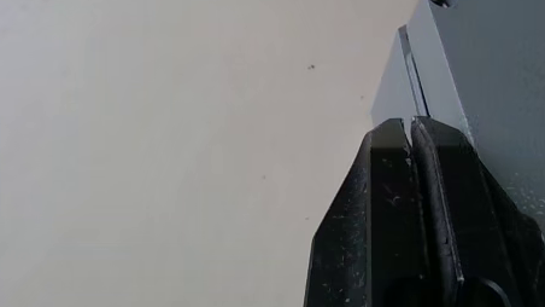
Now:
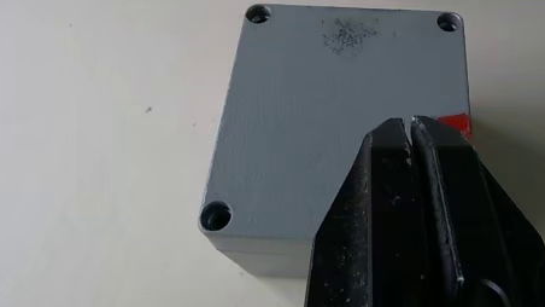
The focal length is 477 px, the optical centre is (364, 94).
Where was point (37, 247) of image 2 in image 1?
[173, 188]
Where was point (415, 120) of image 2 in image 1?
on the gripper
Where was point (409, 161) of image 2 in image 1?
on the gripper
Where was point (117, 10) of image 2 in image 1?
out of view
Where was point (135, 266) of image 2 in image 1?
[290, 241]
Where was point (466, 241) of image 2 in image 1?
on the gripper
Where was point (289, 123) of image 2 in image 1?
out of view
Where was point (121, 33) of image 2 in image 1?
out of view
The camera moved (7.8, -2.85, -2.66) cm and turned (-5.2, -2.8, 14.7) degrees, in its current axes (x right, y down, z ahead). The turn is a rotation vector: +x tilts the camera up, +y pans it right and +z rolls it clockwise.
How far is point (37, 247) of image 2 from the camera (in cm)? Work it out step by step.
In image 1: (173, 188)
Lens distortion: too large to triangulate
Depth ~ 17.3 cm
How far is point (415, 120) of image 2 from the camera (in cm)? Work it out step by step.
In image 1: it moves with the camera, so can't triangulate
Depth ~ 9.5 cm
